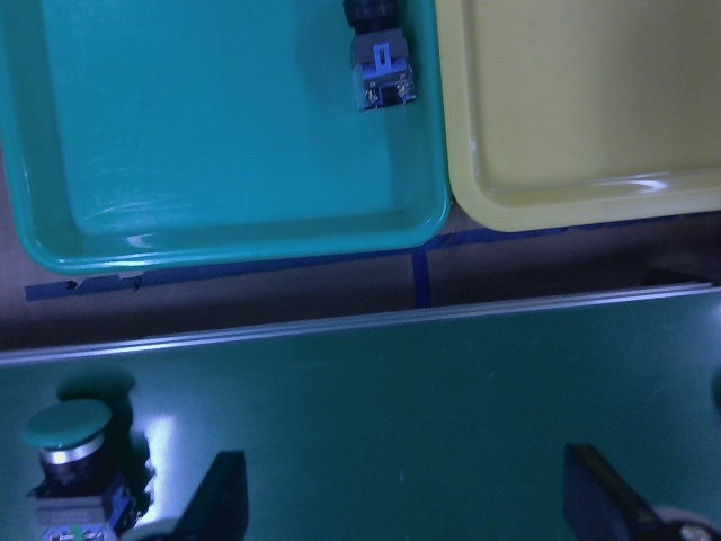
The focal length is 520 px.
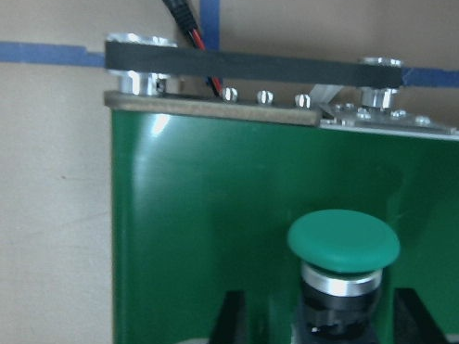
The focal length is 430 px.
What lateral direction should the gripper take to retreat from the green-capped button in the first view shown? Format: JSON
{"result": "right"}
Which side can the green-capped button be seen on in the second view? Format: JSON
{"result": "right"}
